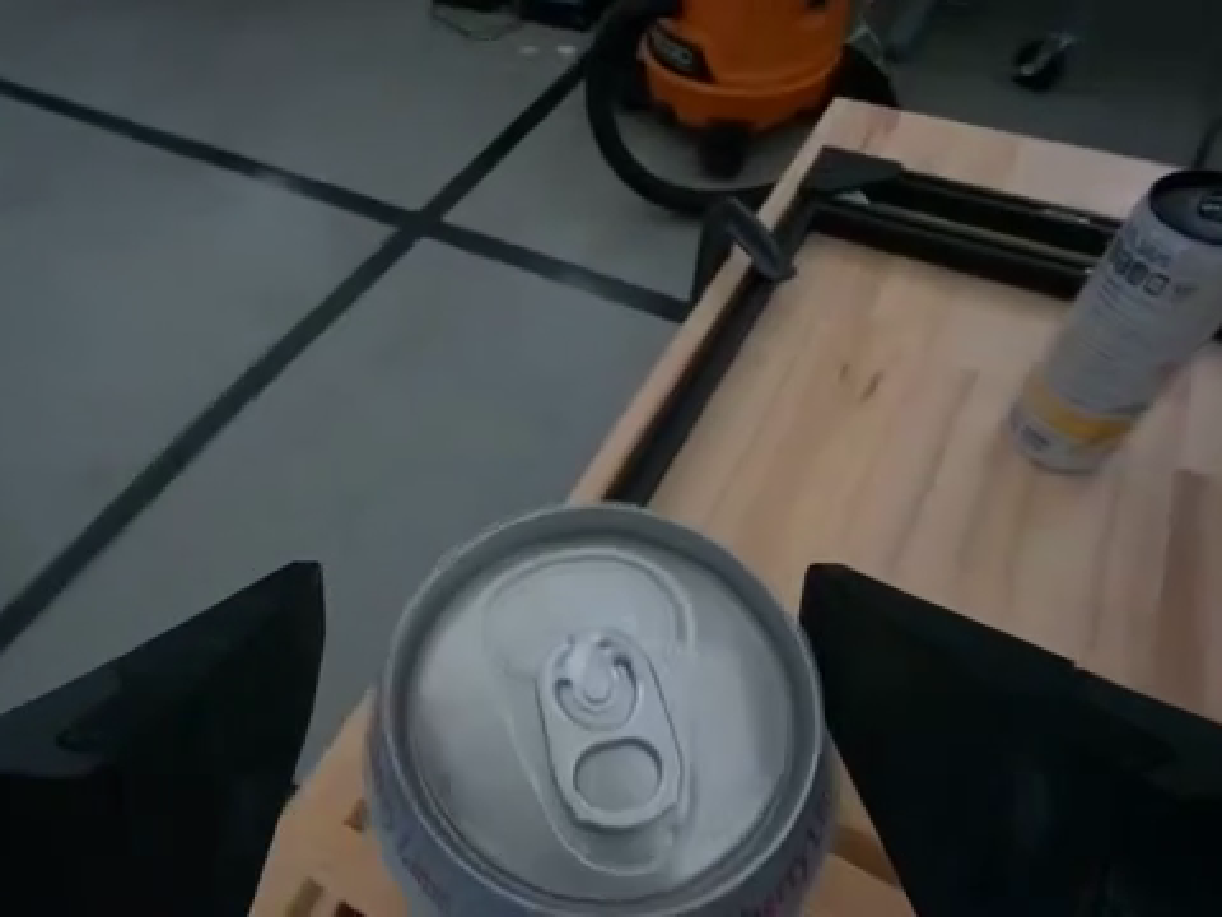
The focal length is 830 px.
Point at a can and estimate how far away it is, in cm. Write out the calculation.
Position in the image: (596, 767)
Endpoints: (375, 709), (821, 709)
Apparent span = 821 - 375 = 446 px
True span ≈ 5.1 cm
Depth = focal length × true span / apparent span = 830 × 5.1 / 446 = 9.5 cm
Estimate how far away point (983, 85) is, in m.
2.219
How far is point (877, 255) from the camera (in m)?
0.582
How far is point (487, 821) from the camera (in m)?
0.087
